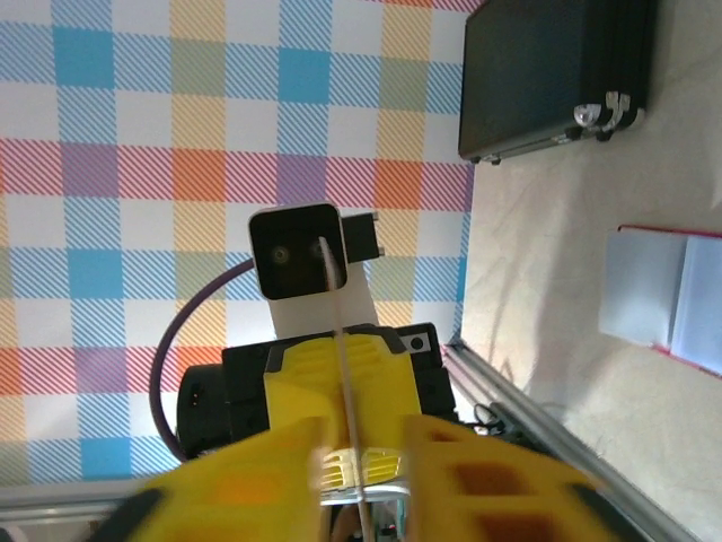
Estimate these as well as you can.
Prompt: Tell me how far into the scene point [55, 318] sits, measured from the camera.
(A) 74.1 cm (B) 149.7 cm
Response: (A)

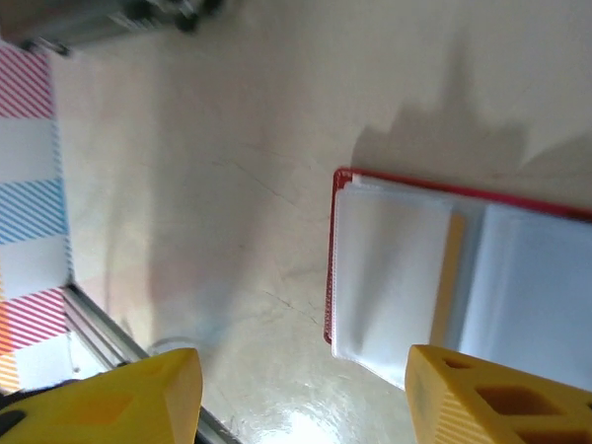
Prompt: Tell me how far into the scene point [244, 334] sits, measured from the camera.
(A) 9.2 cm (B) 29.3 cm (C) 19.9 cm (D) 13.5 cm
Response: (B)

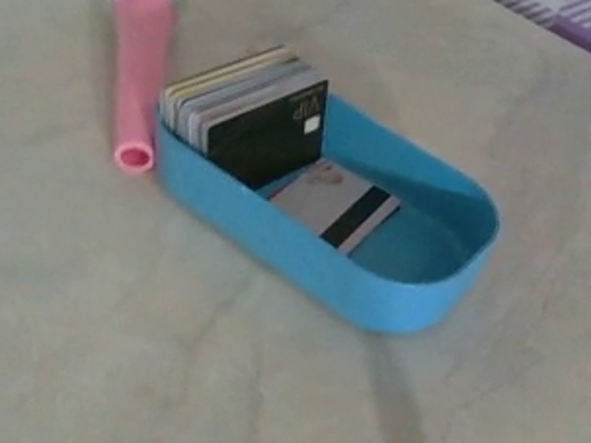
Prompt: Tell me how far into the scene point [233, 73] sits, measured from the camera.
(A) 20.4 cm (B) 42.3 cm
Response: (B)

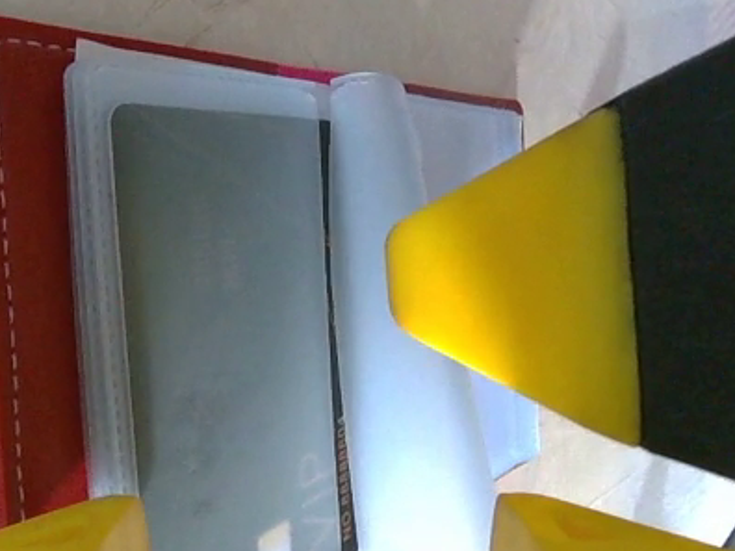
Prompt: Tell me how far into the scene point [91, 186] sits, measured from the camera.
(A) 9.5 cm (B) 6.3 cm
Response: (A)

